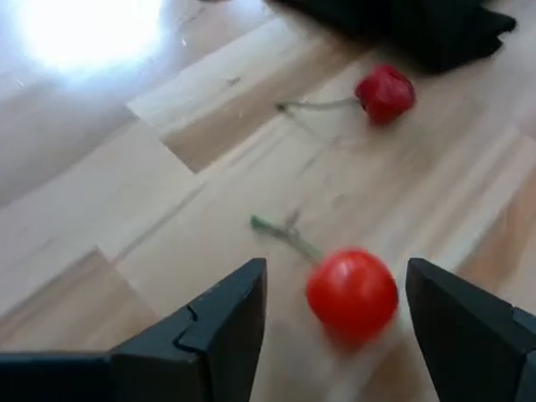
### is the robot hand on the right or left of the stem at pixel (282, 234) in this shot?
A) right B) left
A

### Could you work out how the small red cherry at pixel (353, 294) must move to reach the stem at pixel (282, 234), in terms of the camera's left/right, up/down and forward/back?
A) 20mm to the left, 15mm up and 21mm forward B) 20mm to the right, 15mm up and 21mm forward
A

